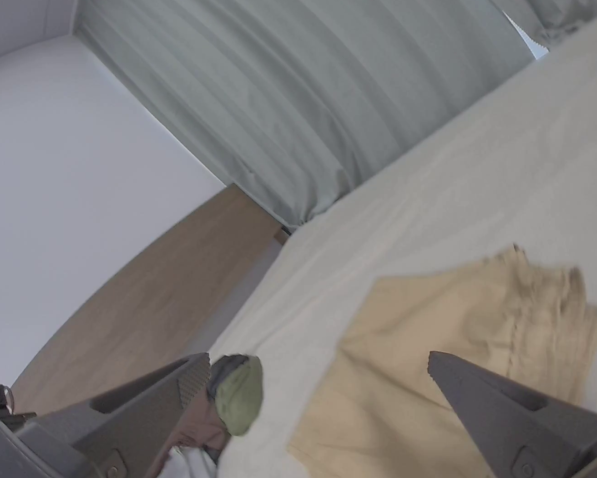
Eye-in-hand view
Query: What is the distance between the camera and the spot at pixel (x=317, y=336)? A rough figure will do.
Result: 39 cm
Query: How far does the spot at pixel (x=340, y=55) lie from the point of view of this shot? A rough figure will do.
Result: 77 cm
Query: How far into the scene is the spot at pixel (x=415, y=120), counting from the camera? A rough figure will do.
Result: 81 cm
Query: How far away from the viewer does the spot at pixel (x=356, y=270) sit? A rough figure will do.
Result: 46 cm
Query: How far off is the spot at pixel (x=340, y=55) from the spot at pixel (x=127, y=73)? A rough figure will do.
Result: 138 cm
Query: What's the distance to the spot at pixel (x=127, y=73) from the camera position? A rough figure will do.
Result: 115 cm
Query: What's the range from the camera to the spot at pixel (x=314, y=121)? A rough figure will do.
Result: 99 cm
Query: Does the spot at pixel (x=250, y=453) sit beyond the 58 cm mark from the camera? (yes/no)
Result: no
